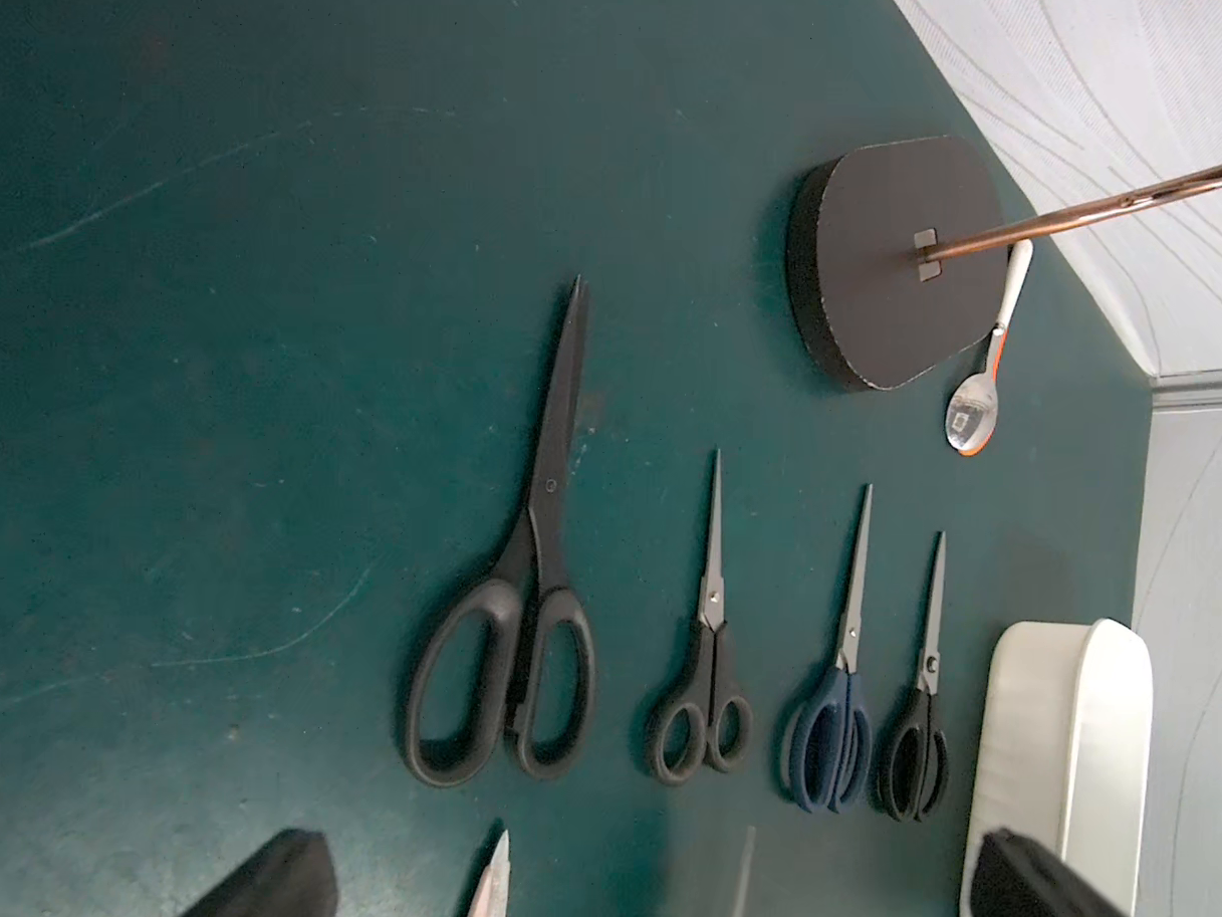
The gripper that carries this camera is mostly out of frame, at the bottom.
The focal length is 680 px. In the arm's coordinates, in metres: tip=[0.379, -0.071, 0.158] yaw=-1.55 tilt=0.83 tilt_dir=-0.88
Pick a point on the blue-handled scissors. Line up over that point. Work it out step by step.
Blue-handled scissors: pixel (829, 734)
Spot straight below the gripper: (342, 672)
Gap right in the image ≈ 0.241 m
Gap up in the image ≈ -0.068 m
Image right, in the arm's axes = (cos(yaw), sin(yaw)) = (cos(-1.55), sin(-1.55)) = (0.021, -1.000)
Image up, in the arm's axes = (-sin(yaw), cos(yaw)) = (1.000, 0.021)
Move = gap right × image right + gap up × image up = 0.241 × (0.021, -1.000) + (-0.068) × (1.000, 0.021) = (-0.063, -0.242) m
New position = tip + move = (0.379, -0.071) + (-0.063, -0.242) = (0.316, -0.313) m
Distance to move = √((-0.063)² + (-0.242)²) = 0.250 m
Lined up before moving (within 0.02 m)? 0.250 ≥ 0.02, so no
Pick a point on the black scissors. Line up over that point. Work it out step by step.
Black scissors: pixel (495, 601)
Spot straight below the gripper: (342, 672)
Gap right in the image ≈ 0.046 m
Gap up in the image ≈ 0.016 m
Image right, in the arm's axes = (cos(yaw), sin(yaw)) = (cos(-1.55), sin(-1.55)) = (0.021, -1.000)
Image up, in the arm's axes = (-sin(yaw), cos(yaw)) = (1.000, 0.021)
Move = gap right × image right + gap up × image up = 0.046 × (0.021, -1.000) + 0.016 × (1.000, 0.021) = (0.017, -0.046) m
New position = tip + move = (0.379, -0.071) + (0.017, -0.046) = (0.396, -0.117) m
Distance to move = √(0.017² + (-0.046)²) = 0.049 m
Lined up before moving (within 0.02 m)? 0.049 ≥ 0.02, so no
